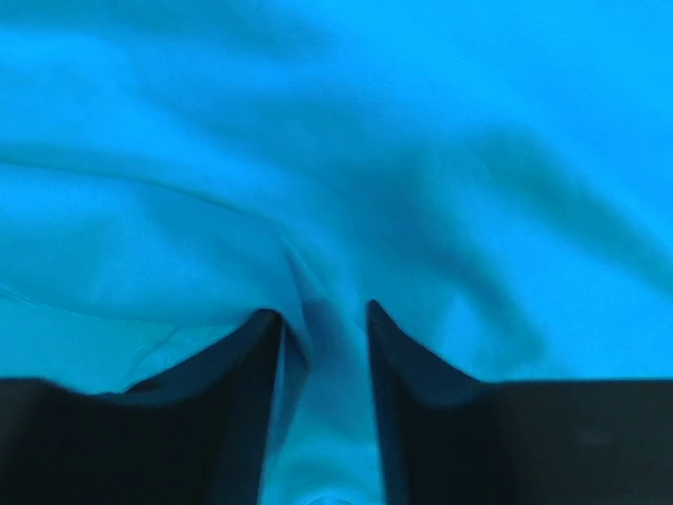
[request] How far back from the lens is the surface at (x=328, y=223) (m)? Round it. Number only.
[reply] 0.15
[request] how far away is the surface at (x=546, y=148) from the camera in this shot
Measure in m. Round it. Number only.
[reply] 0.13
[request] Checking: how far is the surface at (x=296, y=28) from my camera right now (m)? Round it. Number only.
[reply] 0.13
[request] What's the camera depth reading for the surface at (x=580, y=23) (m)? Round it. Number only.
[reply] 0.13
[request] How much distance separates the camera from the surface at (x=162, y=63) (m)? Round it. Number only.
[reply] 0.14
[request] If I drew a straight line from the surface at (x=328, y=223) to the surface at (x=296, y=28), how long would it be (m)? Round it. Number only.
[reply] 0.06
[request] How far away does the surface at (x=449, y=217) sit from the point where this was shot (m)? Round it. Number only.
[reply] 0.14
